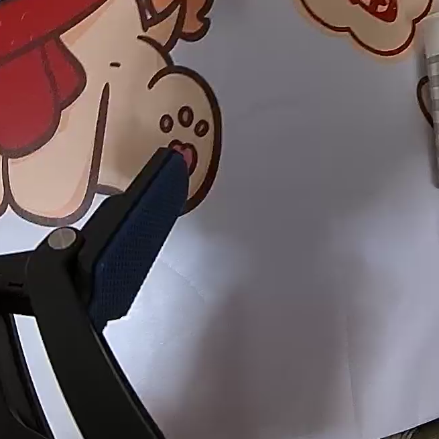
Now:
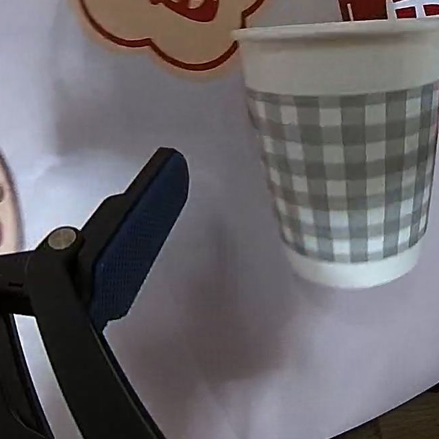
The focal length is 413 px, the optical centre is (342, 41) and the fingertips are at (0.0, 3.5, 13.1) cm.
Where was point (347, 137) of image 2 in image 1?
out of view
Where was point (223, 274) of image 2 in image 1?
[379, 212]
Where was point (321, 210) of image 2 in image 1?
out of view
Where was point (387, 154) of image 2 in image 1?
out of view
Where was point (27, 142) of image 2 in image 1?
[242, 90]
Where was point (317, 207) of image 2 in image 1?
out of view
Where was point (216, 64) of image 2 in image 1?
[396, 52]
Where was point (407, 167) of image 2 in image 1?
out of view
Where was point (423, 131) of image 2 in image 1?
out of view
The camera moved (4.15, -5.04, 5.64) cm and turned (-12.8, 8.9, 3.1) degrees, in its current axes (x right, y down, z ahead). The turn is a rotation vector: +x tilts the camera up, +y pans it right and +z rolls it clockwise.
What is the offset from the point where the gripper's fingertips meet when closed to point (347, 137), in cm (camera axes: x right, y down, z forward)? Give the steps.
Match in image 1: out of view, so can't triangulate
Estimated depth ≈ 10.9 cm
Right of the camera = (x - centre x) × depth / focal length = (347 - 342) × 10.9 / 413 = 0.1 cm
Down from the camera = (y - centre y) × depth / focal length = (137 - 41) × 10.9 / 413 = 2.5 cm
Offset = (right, down, depth) - fingertips = (0.1, 2.5, 10.9) - (0.0, 3.5, 13.1) = (0.1, -1.0, -2.2) cm
Would closing now pinch that exact spot? maybe
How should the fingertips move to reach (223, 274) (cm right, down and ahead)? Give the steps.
Match in image 1: (379, 212)
Lens distortion: too large to triangulate
Estimated depth ≈ 14.2 cm
Right of the camera ≈ -4.8 cm
Down from the camera ≈ 9.4 cm
Offset = (right, down, depth) - fingertips = (-4.8, 9.4, 14.2) - (0.0, 3.5, 13.1) = (-4.8, 5.9, 1.1) cm
Would closing now pinch that exact spot? no
